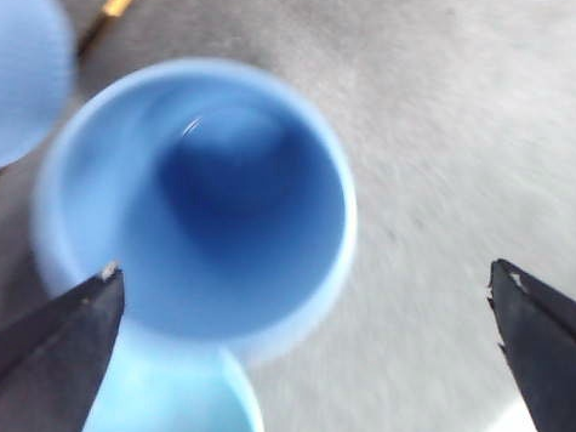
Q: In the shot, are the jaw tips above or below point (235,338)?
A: above
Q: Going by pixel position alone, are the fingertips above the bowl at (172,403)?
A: yes
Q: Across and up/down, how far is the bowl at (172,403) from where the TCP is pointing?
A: left by 0.065 metres, down by 0.133 metres
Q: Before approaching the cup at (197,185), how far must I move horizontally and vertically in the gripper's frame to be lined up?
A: left by 0.052 metres, down by 0.033 metres
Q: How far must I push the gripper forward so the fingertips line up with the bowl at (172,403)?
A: 0.097 metres
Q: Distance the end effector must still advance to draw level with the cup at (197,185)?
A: 0.124 metres
